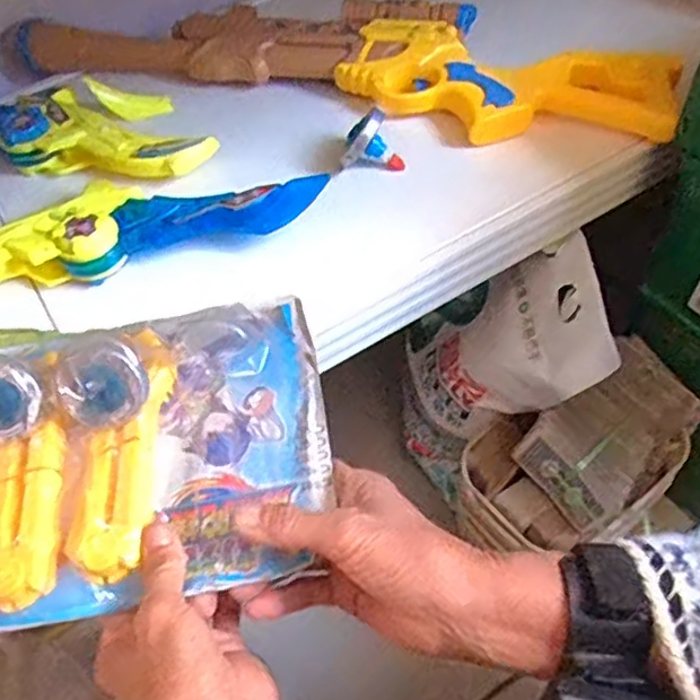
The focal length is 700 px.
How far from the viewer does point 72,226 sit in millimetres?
471

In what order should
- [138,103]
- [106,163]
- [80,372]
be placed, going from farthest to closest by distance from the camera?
[138,103] → [106,163] → [80,372]

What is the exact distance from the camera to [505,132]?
1.759 feet

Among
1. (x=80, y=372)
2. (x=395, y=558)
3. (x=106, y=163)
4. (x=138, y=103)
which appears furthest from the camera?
(x=138, y=103)

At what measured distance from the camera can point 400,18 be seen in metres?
0.603

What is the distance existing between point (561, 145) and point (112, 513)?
16.27 inches

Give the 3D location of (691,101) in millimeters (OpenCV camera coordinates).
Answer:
(231, -168, 480)

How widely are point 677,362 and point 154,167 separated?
0.457 metres

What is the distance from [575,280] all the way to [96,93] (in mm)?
418

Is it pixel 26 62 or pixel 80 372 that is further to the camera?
pixel 26 62

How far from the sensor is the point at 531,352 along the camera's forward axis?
0.558 meters

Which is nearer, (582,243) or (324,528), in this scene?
(324,528)

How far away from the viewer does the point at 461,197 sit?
22.54 inches

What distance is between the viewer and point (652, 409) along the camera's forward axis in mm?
575

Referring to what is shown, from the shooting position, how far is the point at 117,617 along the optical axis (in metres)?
0.345

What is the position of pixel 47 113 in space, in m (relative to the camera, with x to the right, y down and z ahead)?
(-0.237, -0.186, 0.550)

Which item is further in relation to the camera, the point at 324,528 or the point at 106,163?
the point at 106,163

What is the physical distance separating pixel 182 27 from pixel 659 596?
58.2 centimetres

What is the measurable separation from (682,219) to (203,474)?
391 mm

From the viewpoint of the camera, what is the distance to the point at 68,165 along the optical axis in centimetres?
55.5

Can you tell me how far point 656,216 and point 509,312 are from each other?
133 mm

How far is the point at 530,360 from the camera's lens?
1.825 feet

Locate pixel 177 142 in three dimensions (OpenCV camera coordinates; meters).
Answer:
(-0.129, -0.155, 0.525)
